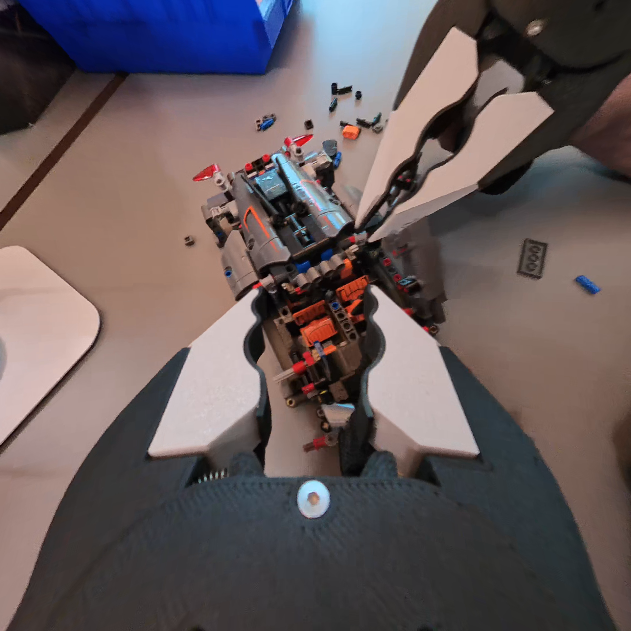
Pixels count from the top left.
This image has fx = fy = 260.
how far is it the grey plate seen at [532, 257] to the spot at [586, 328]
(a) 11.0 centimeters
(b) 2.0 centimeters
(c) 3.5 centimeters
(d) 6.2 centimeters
d
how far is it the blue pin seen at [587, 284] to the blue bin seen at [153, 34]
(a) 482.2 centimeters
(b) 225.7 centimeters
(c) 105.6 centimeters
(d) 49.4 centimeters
d
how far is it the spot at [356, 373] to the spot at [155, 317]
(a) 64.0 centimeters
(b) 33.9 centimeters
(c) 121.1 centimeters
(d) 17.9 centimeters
d
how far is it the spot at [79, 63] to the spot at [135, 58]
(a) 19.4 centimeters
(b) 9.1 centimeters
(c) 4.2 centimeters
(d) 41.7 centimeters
b
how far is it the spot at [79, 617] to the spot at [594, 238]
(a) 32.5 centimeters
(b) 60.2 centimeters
a
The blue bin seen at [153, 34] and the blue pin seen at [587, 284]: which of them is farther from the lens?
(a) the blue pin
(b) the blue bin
b
